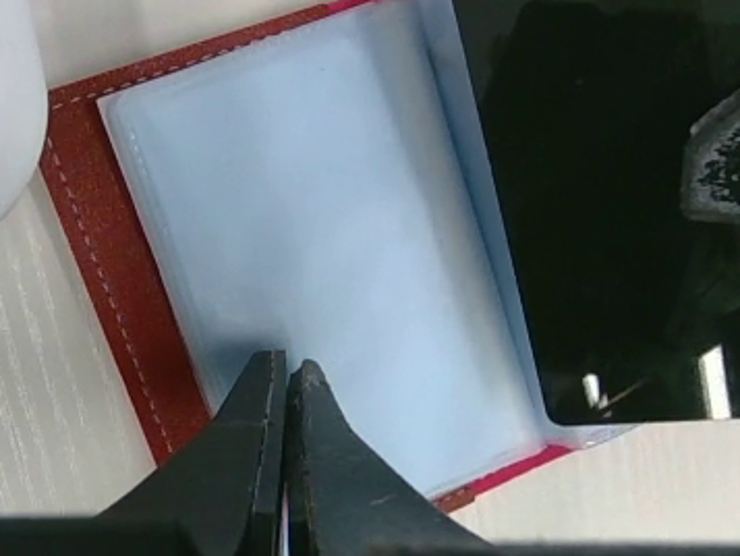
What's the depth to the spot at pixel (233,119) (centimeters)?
15 cm
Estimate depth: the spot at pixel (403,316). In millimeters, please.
161 mm
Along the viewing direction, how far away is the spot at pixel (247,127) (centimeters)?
15 cm
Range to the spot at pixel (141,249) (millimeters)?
142 mm
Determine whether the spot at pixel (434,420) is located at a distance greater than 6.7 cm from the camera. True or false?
true
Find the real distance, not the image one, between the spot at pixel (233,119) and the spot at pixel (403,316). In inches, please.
2 in
